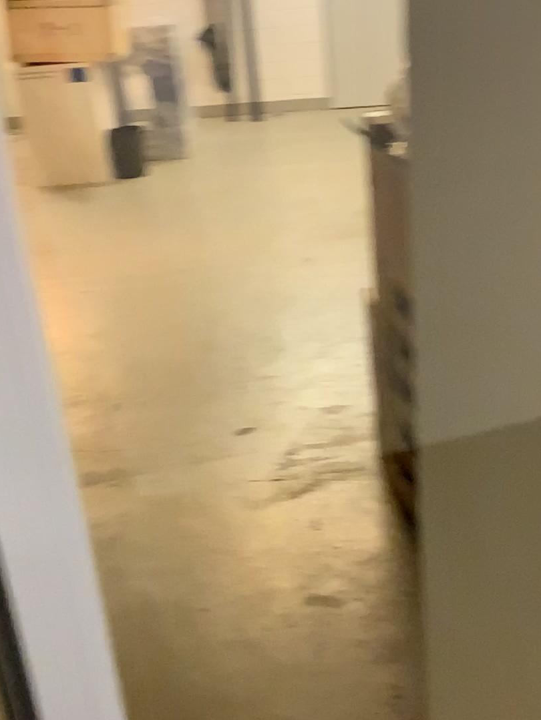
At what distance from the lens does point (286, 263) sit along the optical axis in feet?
9.86

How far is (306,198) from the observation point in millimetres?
2926

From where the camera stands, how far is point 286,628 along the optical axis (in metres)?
2.96

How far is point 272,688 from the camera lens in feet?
8.99

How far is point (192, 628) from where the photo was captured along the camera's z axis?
3.04m

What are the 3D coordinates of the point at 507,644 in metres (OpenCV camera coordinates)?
(0.32, 0.38, 1.40)

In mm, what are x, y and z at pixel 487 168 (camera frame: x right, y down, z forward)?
(225, -198, 1124)

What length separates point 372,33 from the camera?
2.77m

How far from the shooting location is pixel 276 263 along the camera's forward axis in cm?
300

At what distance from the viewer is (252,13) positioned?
9.04ft

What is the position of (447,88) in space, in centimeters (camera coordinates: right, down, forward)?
(19, -29, 116)

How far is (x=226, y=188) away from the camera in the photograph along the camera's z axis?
2.89 meters
